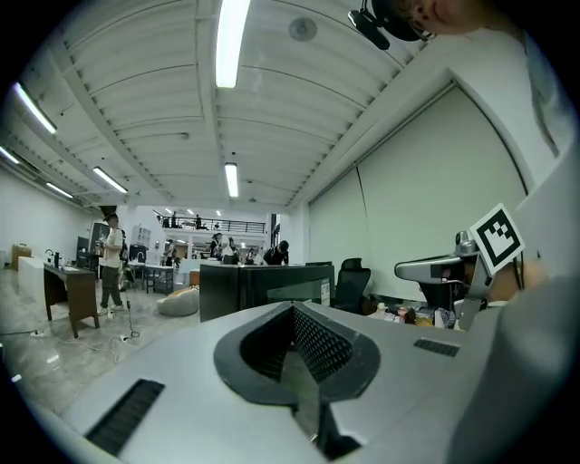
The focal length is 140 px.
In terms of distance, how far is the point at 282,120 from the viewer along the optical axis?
1573 millimetres

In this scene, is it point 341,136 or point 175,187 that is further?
point 175,187

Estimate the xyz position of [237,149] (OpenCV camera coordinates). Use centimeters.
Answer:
(-88.4, -142.2, 201.8)

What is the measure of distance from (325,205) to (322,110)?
1743 millimetres

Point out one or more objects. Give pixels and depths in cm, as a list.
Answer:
- fridge (263, 286): 26.9 cm

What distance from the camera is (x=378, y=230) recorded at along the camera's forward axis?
5.203 ft

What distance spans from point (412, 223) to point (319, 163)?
1.955 m

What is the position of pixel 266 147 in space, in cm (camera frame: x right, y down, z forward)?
(-38.9, -143.3, 204.7)

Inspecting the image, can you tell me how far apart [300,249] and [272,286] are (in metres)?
3.236

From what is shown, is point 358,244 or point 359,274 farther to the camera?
point 358,244

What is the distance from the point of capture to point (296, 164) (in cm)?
251.6

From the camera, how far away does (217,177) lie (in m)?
2.719

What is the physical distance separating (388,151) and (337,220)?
1.360 meters

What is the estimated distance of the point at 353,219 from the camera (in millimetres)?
2016

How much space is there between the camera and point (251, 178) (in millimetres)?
2921

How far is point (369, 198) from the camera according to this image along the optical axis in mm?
1729

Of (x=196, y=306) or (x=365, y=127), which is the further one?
(x=196, y=306)

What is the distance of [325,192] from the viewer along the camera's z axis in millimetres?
2773
